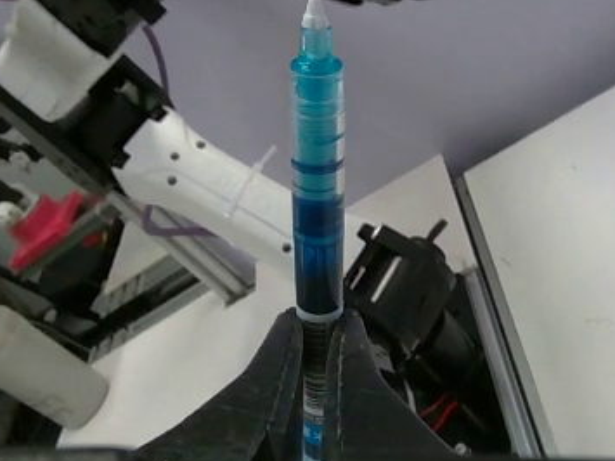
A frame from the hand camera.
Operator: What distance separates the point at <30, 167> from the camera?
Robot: 140.0 cm.
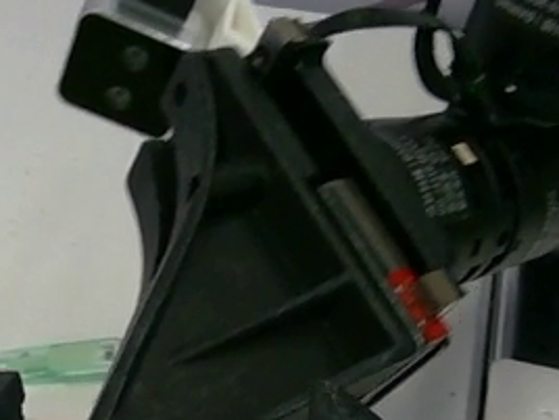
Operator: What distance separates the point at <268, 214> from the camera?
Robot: 21.7 cm.
